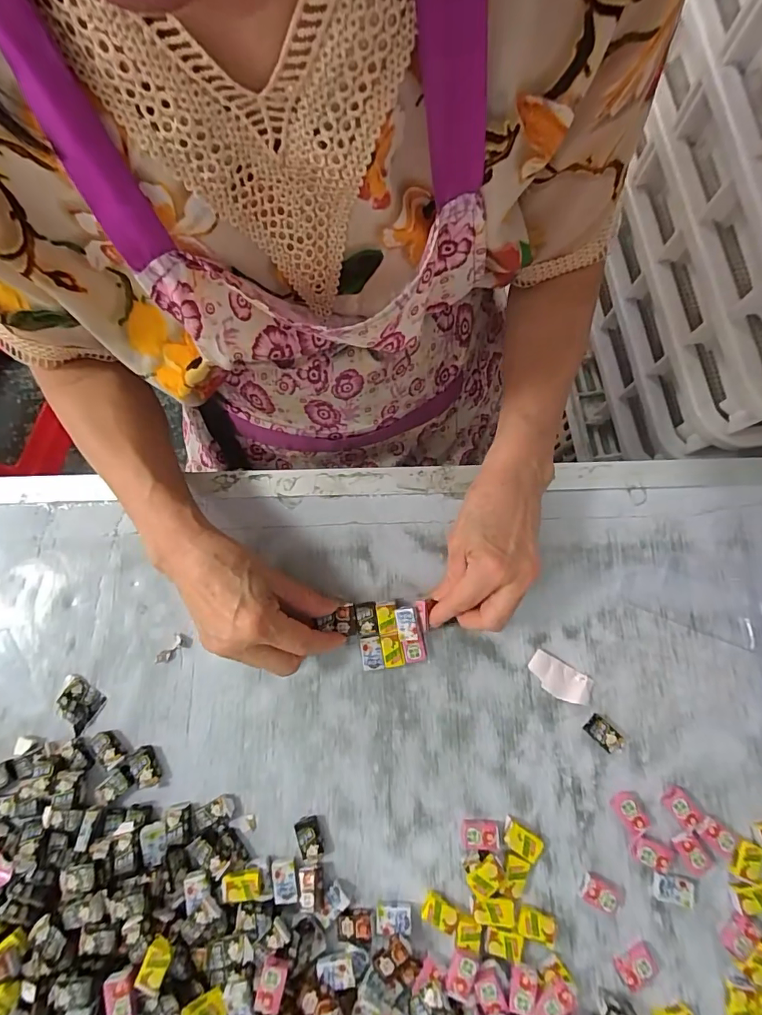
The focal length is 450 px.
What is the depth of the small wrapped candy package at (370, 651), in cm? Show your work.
Edges: (369, 636), (375, 670)
Actual span ≈ 2.8 cm
Apparent span = sqrt((375 - 369)^2 + (670 - 636)^2) = 35 px
Distance from the camera = focal length * actual span / apparent span = 450 * 2.8 / 35 = 36.0 cm
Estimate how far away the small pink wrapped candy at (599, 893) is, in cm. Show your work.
Edges: (581, 882), (621, 904)
Actual span ≈ 3.4 cm
Apparent span = sqrt((621 - 581)^2 + (904 - 882)^2) = 46 px
Distance from the camera = focal length * actual span / apparent span = 450 * 3.4 / 46 = 33.3 cm
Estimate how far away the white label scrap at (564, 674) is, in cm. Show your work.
Edges: (528, 662), (590, 698)
Actual span ≈ 5.8 cm
Apparent span = sqrt((590 - 528)^2 + (698 - 662)^2) = 72 px
Distance from the camera = focal length * actual span / apparent span = 450 * 5.8 / 72 = 36.2 cm
